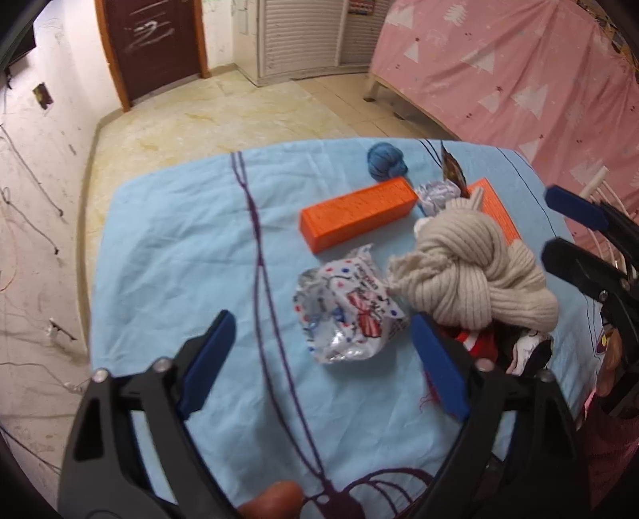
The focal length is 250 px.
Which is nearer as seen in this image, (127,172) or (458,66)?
(458,66)

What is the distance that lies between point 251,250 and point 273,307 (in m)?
0.044

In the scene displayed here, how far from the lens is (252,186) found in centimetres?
19.1

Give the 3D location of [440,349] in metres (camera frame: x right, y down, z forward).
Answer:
(0.045, 0.038, 0.082)

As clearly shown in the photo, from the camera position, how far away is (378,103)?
65.74 inches

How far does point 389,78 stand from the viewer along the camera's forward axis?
4.454 ft

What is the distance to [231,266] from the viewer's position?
0.158 meters

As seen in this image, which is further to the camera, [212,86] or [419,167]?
[212,86]

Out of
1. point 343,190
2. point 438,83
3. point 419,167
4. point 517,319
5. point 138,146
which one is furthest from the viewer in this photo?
point 138,146

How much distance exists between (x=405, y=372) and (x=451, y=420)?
54 mm

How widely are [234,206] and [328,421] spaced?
164 mm

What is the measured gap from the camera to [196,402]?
65 mm

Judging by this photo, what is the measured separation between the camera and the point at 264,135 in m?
1.337

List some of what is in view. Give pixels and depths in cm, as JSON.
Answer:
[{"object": "cream knitted garment", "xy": [471, 271], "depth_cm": 11.9}, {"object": "crumpled white paper", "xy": [439, 195], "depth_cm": 18.4}, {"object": "blue tablecloth", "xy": [179, 239], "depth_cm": 16.0}, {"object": "blue yarn ball", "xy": [385, 161], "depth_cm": 19.3}]

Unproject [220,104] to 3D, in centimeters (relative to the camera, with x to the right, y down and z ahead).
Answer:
(-76.7, -110.0, 148.1)

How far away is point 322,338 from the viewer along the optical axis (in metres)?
0.127

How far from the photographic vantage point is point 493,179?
0.247 meters

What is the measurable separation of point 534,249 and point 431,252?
0.201m
